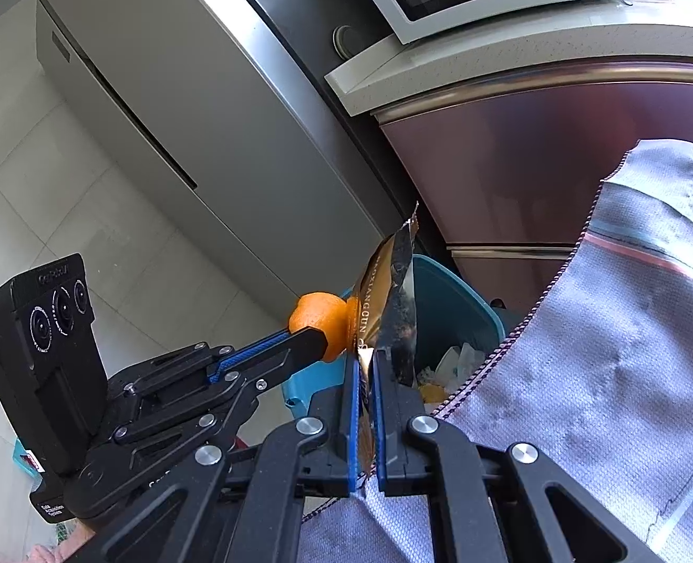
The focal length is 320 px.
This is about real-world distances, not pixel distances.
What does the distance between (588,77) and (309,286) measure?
2.837 feet

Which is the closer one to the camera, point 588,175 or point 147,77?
point 588,175

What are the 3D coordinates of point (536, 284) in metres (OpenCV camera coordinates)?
(0.398, 0.007, 0.596)

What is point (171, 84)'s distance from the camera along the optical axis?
474 mm

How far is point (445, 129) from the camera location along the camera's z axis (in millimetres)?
432

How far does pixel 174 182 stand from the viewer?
83.6 centimetres

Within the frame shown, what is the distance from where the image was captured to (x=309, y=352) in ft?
0.523

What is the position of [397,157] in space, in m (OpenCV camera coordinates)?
(0.097, -0.237, 0.582)

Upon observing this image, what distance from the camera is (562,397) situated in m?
0.118

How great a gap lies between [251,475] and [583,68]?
0.456 m

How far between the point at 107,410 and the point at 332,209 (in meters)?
0.512

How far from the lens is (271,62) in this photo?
395mm

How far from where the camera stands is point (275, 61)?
399mm

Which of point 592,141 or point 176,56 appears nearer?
point 592,141

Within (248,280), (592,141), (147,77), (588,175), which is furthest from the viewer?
(248,280)

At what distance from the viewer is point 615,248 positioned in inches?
5.41

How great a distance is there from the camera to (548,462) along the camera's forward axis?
0.188ft

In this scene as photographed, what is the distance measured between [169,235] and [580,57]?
138.5cm

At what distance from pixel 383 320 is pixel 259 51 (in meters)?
0.464

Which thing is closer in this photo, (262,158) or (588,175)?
(588,175)

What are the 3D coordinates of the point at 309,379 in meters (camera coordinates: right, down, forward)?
(-0.041, 0.106, 0.336)

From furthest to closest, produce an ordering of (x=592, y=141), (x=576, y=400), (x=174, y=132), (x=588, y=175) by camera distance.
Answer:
(x=174, y=132) > (x=588, y=175) > (x=592, y=141) > (x=576, y=400)

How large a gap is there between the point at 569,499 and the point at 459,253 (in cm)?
64.0
